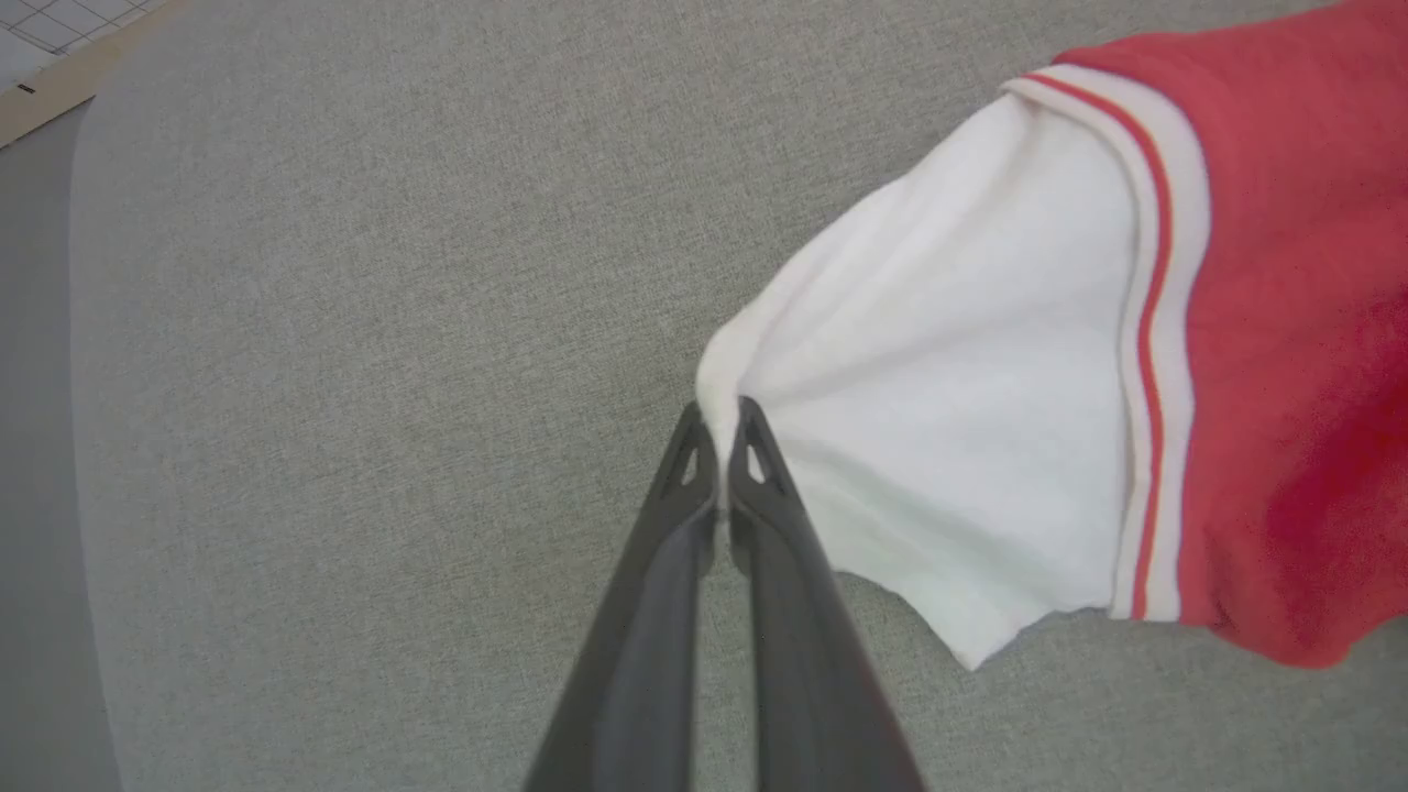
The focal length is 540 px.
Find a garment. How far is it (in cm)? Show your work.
Pixel: (1068, 359)
Edges: (1052, 67), (1055, 609)
Span in the image = sqrt((1055 - 1052)**2 + (609 - 67)**2) = 542 px
Actual span ~ 15.0 cm
Depth = focal length * actual span / span in the image = 540 * 15.0 / 542 = 14.9 cm
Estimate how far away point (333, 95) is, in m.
0.219
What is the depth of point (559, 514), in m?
0.179
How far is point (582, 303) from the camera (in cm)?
18.3
